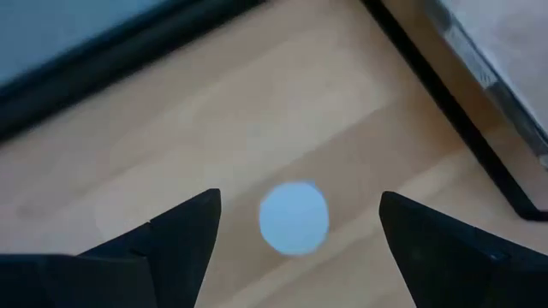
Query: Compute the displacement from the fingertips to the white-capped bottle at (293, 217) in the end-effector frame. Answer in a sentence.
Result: Expressed in the hand's own frame, the displacement to the white-capped bottle at (293, 217) is 0.004 meters to the left, 0.001 meters down and 0.008 meters back.
